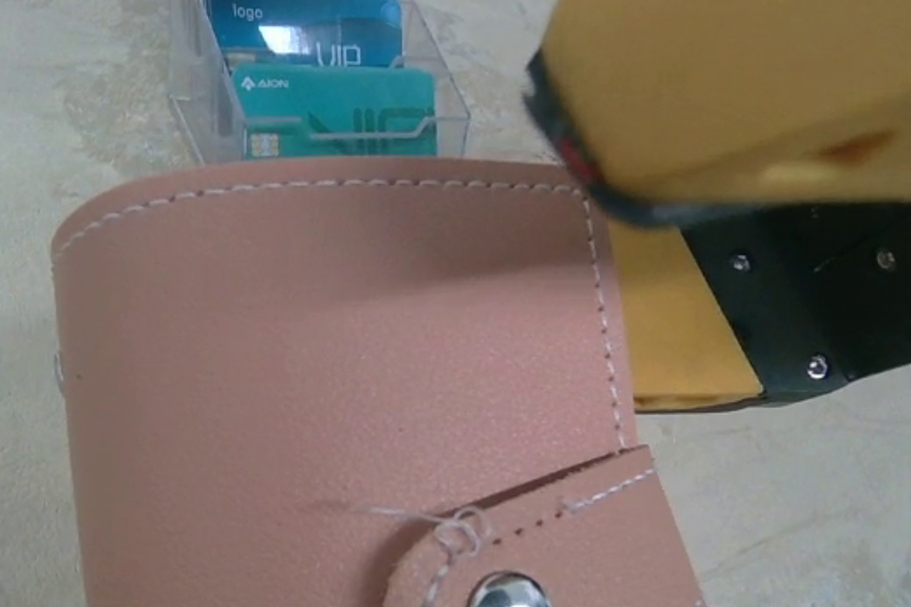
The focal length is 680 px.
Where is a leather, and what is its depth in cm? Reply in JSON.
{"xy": [306, 341], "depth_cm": 6.9}
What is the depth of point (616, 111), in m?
0.046
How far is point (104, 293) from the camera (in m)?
0.072
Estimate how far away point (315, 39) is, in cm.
28.0
